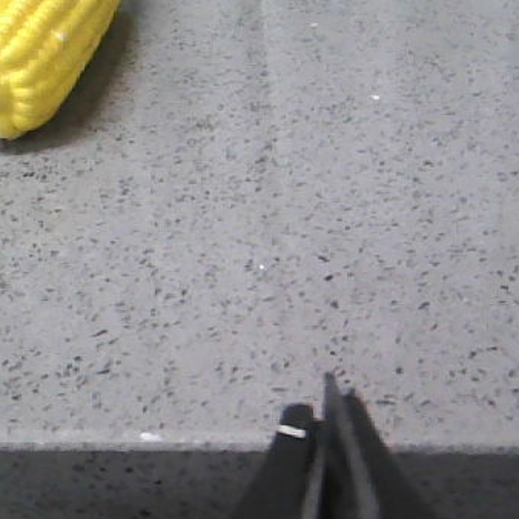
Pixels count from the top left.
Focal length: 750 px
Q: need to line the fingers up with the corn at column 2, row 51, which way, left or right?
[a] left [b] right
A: [a]
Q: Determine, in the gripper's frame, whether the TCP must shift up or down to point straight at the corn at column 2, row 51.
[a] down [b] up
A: [b]
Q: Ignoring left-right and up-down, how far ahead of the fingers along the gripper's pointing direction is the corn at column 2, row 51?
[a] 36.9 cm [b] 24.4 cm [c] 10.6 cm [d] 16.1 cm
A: [d]
